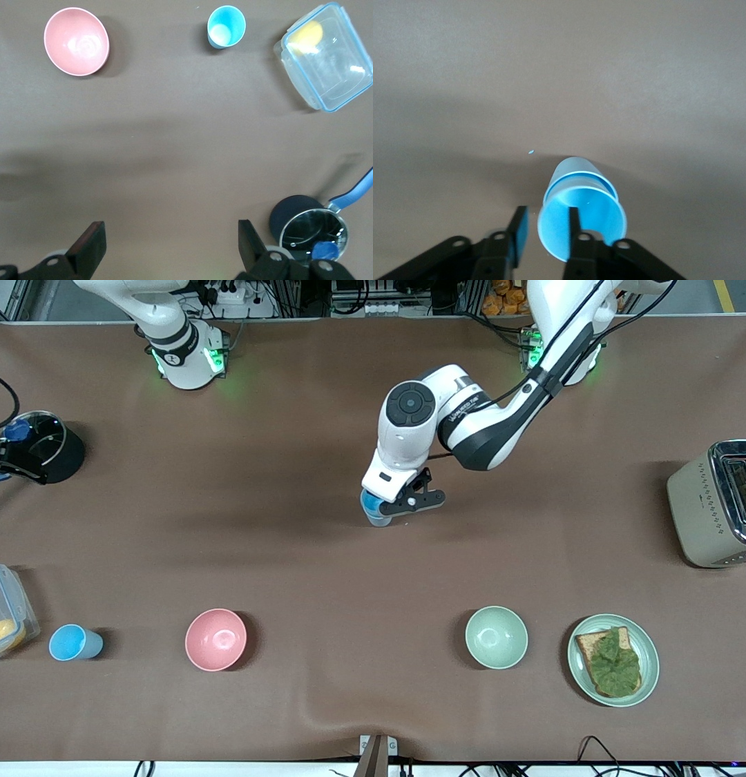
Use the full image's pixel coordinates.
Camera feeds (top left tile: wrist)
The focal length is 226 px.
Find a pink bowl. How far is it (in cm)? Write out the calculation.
Position in the image: (76, 41)
Edges: (54, 64), (98, 20)
Apparent size = √((98 − 54)² + (64 − 20)²) = 62 px
Physical size ≈ 13.3 cm
Depth = focal length × physical size / apparent size = 226 × 13.3 / 62 = 48.5 cm
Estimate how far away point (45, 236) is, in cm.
62.0
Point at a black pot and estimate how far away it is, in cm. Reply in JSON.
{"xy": [309, 230], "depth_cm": 59.3}
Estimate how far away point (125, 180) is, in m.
0.591
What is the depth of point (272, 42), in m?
0.529
